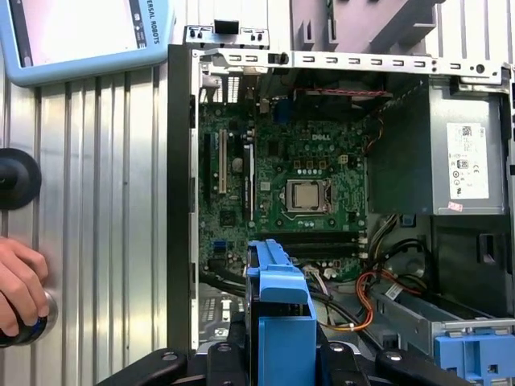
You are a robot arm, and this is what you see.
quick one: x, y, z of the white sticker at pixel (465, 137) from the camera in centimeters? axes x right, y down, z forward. [21.3, -6.2, 32.3]
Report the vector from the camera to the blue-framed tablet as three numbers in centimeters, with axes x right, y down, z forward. [-26.5, -20.7, 41.5]
